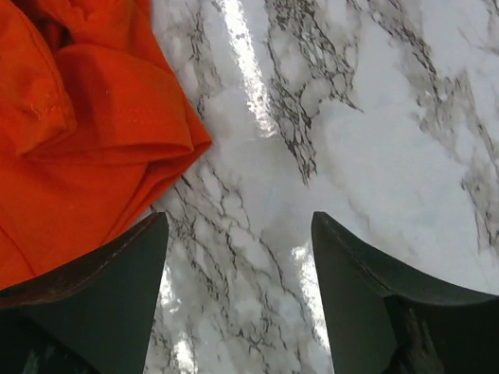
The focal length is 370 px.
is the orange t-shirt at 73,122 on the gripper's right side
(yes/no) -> No
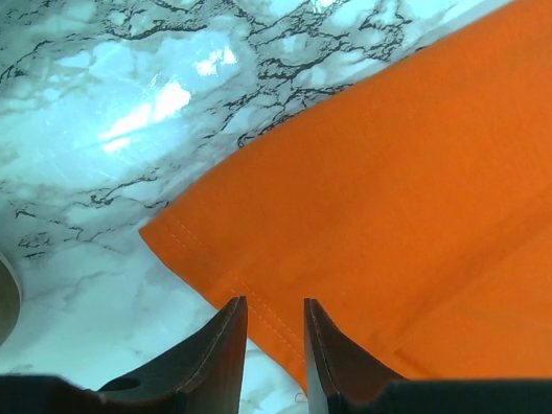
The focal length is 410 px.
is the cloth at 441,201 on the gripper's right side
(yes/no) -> Yes
